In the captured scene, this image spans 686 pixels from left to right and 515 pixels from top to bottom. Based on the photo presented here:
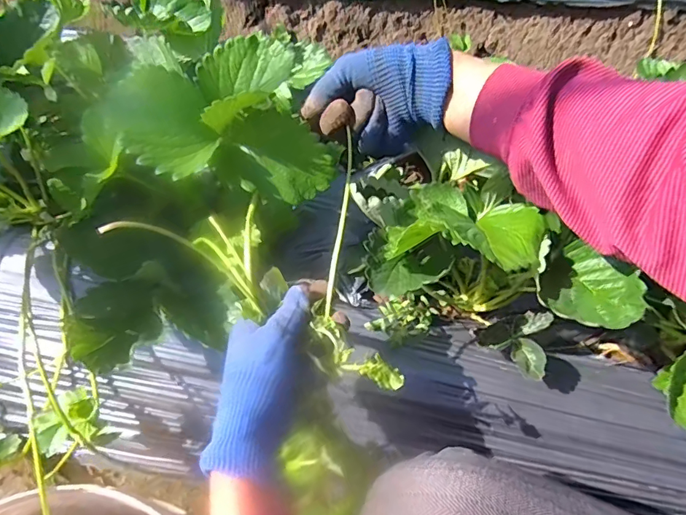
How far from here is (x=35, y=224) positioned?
19.07 inches

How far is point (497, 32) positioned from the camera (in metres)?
0.960

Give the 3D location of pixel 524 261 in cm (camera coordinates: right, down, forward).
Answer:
(12.0, 0.3, 30.9)

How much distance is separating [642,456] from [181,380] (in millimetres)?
436

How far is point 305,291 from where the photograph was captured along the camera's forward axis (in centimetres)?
35.6

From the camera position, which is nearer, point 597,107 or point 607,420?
point 597,107

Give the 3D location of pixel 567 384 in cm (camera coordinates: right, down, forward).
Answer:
(20.8, 11.8, 43.3)

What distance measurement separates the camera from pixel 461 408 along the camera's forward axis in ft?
1.420

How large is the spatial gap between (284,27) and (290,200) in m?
0.767

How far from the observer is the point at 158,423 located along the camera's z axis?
48.5cm

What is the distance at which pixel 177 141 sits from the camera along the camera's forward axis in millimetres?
353

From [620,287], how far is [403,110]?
0.205 metres

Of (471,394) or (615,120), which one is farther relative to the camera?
(471,394)

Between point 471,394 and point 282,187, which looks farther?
point 471,394

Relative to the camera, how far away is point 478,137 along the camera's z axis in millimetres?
341

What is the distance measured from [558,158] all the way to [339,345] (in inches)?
7.55

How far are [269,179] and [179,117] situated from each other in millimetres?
80

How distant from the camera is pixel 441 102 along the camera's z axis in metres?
0.356

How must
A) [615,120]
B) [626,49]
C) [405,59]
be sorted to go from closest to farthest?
[615,120] < [405,59] < [626,49]

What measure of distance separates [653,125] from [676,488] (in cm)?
35.1

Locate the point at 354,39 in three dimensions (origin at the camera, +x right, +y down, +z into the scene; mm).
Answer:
(25, -463, 990)

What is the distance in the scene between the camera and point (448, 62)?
0.347 meters

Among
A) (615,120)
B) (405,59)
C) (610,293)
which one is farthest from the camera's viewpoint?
(405,59)
